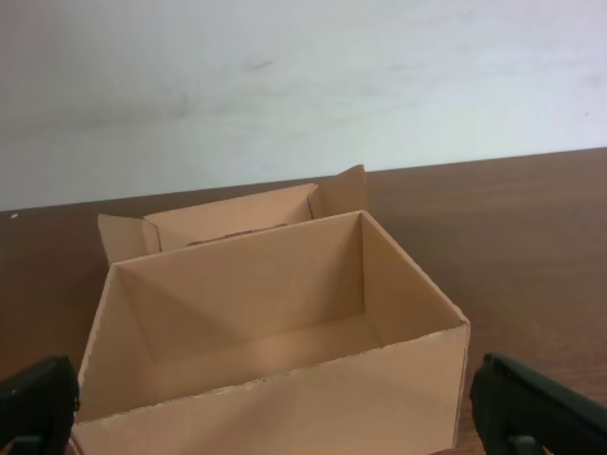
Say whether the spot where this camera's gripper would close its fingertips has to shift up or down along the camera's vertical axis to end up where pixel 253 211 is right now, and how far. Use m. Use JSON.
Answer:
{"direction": "up", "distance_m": 0.051}

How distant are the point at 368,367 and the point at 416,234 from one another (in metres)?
0.288

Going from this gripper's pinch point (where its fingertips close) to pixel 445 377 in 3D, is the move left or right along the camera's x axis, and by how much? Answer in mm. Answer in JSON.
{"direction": "right", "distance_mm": 79}

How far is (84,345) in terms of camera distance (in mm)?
359

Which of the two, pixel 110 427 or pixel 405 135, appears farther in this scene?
pixel 405 135

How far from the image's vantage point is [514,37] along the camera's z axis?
1.761 feet

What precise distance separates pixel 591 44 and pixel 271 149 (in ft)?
1.444

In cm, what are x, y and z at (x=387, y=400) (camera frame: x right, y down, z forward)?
(4.3, 8.9, 21.2)

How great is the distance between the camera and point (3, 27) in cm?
51.7

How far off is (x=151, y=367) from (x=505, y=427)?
300mm

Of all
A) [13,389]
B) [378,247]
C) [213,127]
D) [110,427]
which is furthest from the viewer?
[213,127]

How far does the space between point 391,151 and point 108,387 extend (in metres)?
0.502

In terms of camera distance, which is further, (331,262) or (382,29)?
(382,29)

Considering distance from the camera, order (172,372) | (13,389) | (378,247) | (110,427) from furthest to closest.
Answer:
(172,372)
(378,247)
(110,427)
(13,389)

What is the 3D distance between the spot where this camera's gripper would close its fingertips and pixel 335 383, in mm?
112

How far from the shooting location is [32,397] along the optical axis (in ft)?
0.247

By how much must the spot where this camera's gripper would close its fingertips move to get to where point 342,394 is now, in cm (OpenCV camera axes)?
(2.4, 4.8, 10.7)

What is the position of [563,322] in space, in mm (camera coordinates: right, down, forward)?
(204, 75, 330)

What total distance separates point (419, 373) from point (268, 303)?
5.95 inches

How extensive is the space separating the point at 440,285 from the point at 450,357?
0.183 metres

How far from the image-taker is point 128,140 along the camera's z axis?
1.965 feet

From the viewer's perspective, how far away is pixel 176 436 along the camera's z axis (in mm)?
189

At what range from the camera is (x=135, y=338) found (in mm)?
295

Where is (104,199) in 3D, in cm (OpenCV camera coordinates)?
(-32.3, -4.6, 64.8)

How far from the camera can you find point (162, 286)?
0.989 ft

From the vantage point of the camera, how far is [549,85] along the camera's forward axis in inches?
22.40
